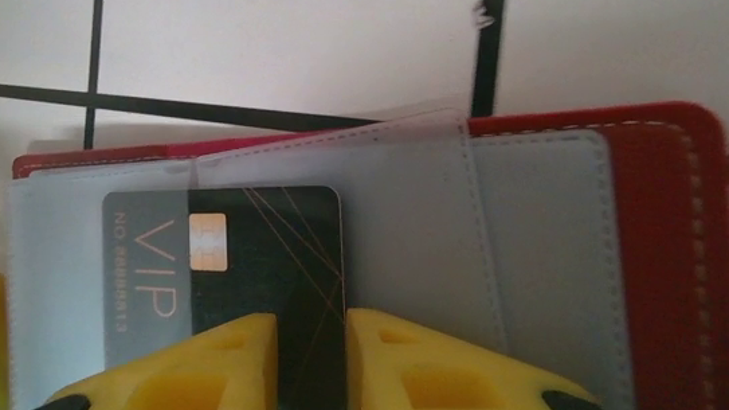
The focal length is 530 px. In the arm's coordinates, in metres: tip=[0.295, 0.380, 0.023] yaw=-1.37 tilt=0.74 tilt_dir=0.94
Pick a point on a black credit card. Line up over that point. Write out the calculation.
Black credit card: at (274, 246)
Spot straight below the gripper: (311, 339)
Error right in the picture: about -0.007 m
Error up in the picture: about 0.016 m
Picture right, in the arm's axes = (cos(yaw), sin(yaw)) = (cos(-1.37), sin(-1.37)) = (0.199, -0.980)
Picture up, in the arm's axes = (-sin(yaw), cos(yaw)) = (0.980, 0.199)
Move = error right * picture right + error up * picture up = -0.007 * (0.199, -0.980) + 0.016 * (0.980, 0.199) = (0.014, 0.010) m
New position = tip + move = (0.295, 0.380) + (0.014, 0.010) = (0.309, 0.390) m
Distance to move = sqrt(0.014^2 + 0.010^2) = 0.017 m
Lined up before moving (within 0.02 m)? 0.017 < 0.02, so yes
